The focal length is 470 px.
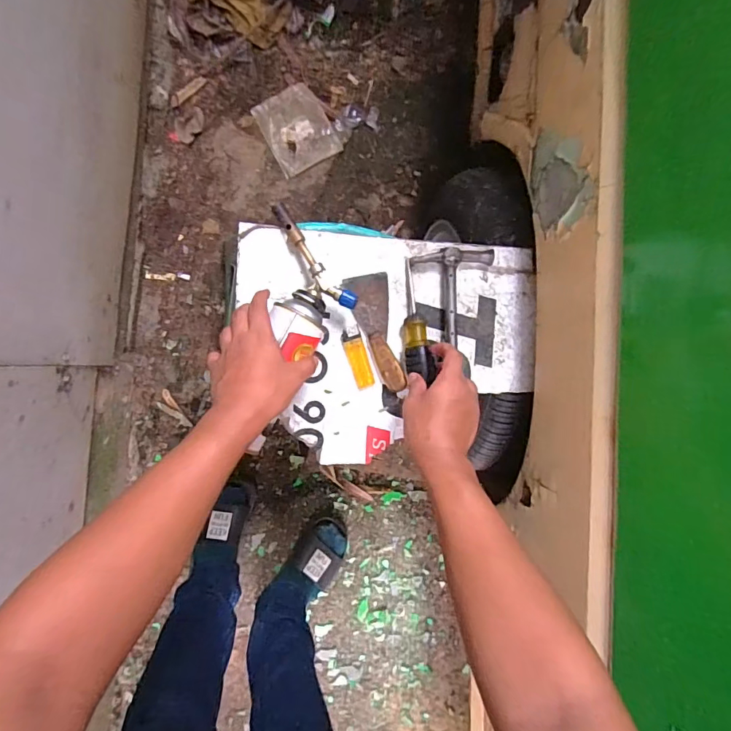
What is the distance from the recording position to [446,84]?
106.7cm

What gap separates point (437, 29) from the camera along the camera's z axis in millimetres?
1001

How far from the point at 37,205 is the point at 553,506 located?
683 mm

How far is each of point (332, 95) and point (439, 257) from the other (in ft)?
2.065

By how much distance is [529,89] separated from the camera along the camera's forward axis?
571mm

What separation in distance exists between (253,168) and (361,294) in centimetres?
57.0

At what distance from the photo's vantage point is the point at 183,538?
1.147ft

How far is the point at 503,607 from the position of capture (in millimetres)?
355

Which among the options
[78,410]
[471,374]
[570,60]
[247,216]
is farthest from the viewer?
[247,216]

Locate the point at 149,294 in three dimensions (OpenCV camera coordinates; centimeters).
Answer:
(-44.2, -14.7, 95.2)

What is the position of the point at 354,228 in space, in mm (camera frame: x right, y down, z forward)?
(-14, -172, 585)

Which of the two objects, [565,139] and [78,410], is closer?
[565,139]

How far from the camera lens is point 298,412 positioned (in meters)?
0.574

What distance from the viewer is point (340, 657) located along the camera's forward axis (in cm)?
108.2

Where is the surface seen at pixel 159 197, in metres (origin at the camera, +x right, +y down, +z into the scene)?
(-0.413, -0.339, 0.931)

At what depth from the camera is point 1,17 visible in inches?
17.51

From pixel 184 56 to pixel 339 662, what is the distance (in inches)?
52.45

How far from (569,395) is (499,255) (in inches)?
8.31

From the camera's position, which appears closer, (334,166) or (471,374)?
(471,374)

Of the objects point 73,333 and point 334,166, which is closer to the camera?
point 73,333

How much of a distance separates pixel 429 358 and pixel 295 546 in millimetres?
681

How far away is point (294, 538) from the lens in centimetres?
105.3

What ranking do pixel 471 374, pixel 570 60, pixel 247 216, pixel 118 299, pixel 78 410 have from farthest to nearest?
pixel 247 216 > pixel 118 299 > pixel 78 410 > pixel 471 374 > pixel 570 60
